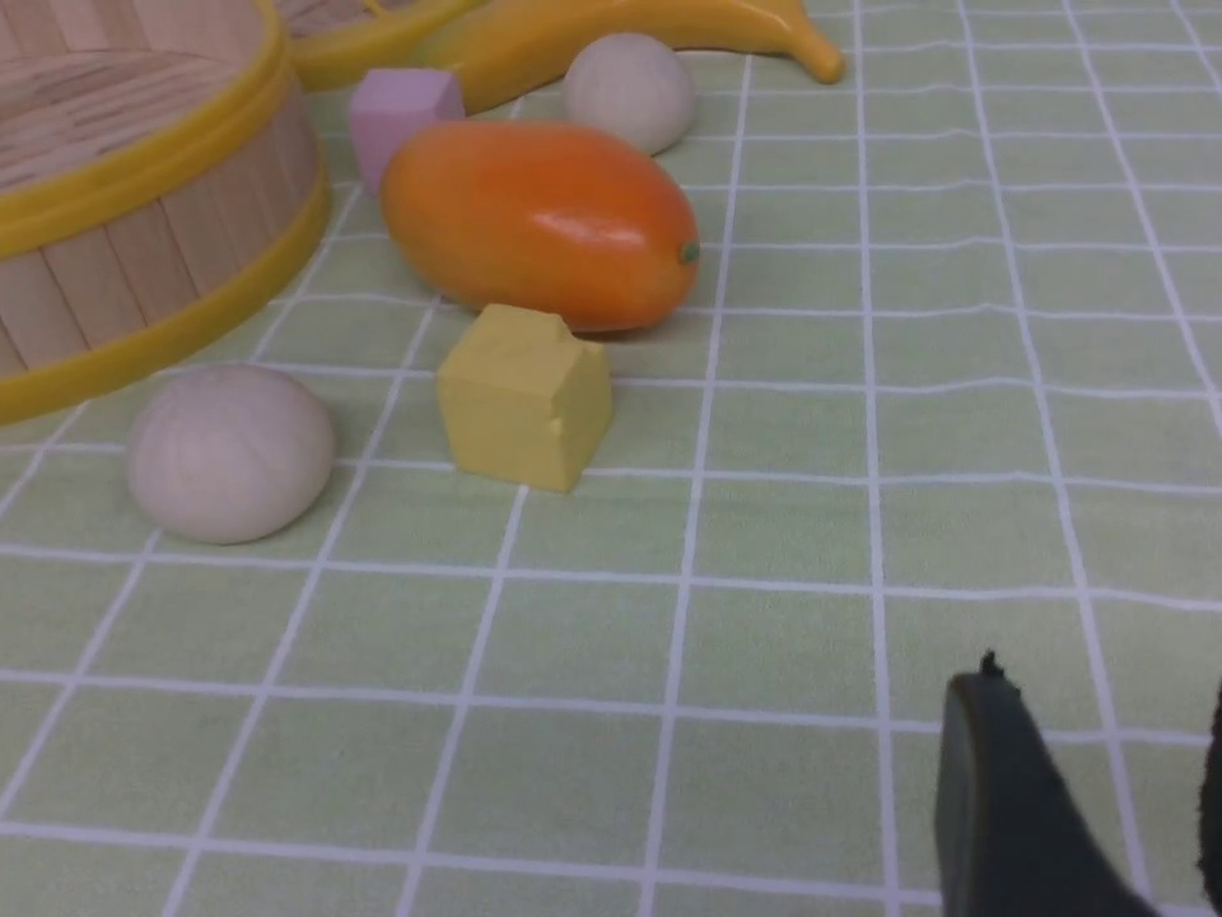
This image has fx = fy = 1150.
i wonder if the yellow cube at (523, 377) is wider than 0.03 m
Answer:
yes
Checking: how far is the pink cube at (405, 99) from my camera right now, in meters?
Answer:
0.422 m
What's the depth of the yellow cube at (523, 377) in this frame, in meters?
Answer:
0.302 m
